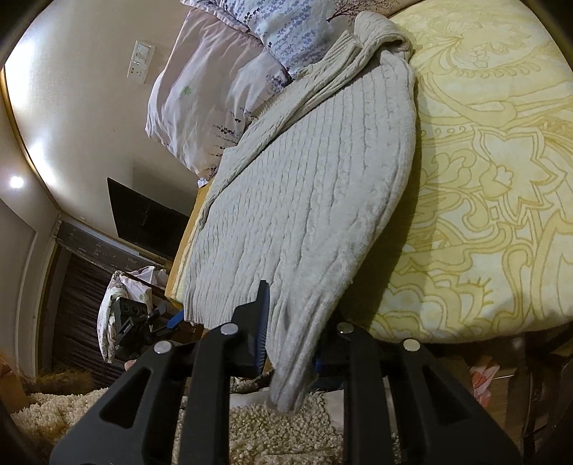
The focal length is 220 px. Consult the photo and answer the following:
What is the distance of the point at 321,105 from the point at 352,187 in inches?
6.10

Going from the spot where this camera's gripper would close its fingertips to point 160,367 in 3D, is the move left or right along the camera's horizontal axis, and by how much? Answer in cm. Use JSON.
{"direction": "left", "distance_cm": 4.1}

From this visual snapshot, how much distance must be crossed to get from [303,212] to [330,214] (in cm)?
3.1

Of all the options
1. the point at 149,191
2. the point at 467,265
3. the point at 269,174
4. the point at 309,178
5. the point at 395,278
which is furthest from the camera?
the point at 149,191

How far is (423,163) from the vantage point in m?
0.098

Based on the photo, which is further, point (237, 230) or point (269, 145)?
point (269, 145)

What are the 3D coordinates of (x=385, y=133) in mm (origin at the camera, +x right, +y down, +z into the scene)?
(63, -63, 118)

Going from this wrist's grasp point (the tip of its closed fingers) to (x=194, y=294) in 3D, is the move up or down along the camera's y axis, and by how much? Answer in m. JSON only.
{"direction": "down", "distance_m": 0.056}

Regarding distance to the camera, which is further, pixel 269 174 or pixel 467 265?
pixel 269 174

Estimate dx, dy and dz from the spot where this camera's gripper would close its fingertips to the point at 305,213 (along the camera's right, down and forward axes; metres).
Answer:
(0.014, -0.051, 0.029)

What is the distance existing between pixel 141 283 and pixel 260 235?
0.858 m

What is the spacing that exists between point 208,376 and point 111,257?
3.894 m

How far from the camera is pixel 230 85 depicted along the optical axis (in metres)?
0.433

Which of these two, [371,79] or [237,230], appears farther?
[237,230]

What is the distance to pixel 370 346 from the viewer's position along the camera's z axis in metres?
0.065

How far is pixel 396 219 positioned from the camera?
4.02 inches

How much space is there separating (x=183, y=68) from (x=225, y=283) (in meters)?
0.538

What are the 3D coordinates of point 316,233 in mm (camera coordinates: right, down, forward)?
(20, 0, 137)

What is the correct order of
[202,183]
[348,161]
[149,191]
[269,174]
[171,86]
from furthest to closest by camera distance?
[149,191] > [202,183] > [171,86] > [269,174] > [348,161]

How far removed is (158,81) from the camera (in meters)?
0.429

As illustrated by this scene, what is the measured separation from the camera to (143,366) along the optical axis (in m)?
0.052

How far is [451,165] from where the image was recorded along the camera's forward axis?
3.26 inches

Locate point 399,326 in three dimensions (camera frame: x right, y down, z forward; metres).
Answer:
(0.049, 0.039, 0.078)

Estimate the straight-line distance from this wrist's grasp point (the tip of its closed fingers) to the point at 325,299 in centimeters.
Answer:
4.7

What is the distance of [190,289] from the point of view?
0.329 m

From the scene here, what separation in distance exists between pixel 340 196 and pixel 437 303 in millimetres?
85

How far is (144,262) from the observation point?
3096 millimetres
